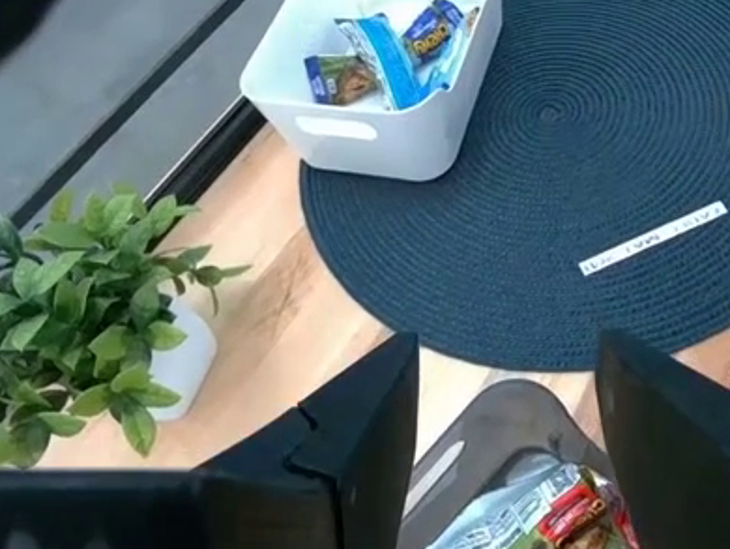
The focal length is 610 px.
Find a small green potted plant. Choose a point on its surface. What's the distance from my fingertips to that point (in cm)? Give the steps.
Where the fingertips would meet: pixel (511, 361), depth ≈ 11.0 cm
Small green potted plant: pixel (58, 330), depth ≈ 27.2 cm
Forward = object depth − fingertip depth = 27.2 − 11.0 = 16.2 cm
Right of the fingertips ≈ -18.9 cm
Down from the fingertips ≈ 1.5 cm
Distance = √(forward² + right² + down²) = √(16.2² + (-18.9)² + 1.5²) = 24.9 cm
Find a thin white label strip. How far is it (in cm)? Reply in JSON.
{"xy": [695, 220], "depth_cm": 37.6}
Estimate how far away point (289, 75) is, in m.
0.43
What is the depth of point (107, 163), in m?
1.79
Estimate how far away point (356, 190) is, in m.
0.44
